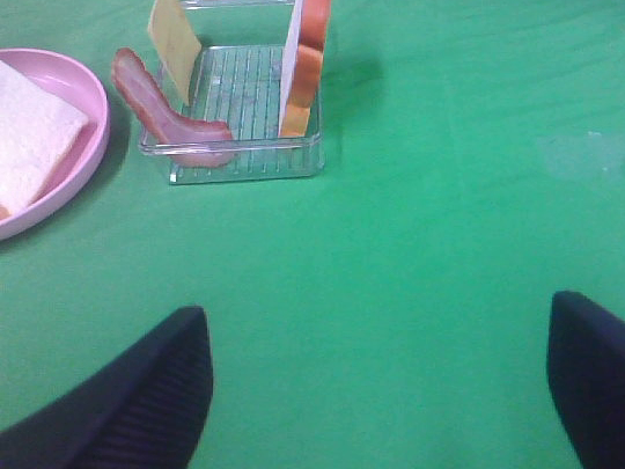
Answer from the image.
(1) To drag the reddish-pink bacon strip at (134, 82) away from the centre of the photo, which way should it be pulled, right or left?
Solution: left
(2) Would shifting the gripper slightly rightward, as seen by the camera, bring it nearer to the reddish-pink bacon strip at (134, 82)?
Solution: no
